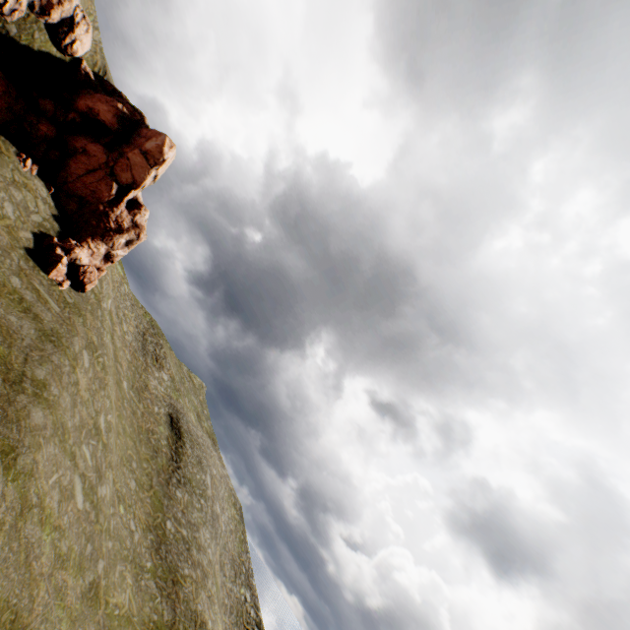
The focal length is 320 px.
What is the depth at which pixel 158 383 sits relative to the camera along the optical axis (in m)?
39.8

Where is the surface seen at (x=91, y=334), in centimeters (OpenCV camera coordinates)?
(-1326, 114, 1866)

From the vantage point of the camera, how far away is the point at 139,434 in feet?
92.0

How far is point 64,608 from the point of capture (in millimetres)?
11930

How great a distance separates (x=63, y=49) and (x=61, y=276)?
1408 centimetres

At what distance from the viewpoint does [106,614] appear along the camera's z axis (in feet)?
49.0

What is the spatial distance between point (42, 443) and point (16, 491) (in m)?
2.08

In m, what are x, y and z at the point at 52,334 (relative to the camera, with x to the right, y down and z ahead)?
(-12.29, 0.90, 14.76)

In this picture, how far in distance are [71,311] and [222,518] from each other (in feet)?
114

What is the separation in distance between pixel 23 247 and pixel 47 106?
950 centimetres

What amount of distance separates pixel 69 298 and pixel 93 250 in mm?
4268

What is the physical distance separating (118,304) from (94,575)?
26.2m

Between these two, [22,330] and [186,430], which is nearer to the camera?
[22,330]

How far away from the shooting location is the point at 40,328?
14.2 meters

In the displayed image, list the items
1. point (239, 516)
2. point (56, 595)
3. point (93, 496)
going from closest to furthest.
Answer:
1. point (56, 595)
2. point (93, 496)
3. point (239, 516)

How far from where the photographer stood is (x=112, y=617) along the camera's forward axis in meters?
15.3

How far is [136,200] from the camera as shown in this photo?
2408cm

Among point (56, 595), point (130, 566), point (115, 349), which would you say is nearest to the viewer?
point (56, 595)

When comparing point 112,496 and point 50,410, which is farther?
point 112,496

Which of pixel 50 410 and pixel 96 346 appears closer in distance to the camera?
pixel 50 410

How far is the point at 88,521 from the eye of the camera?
15047 millimetres

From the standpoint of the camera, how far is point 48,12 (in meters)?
17.0

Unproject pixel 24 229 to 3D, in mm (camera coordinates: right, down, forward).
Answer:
(-14616, -4279, 15828)
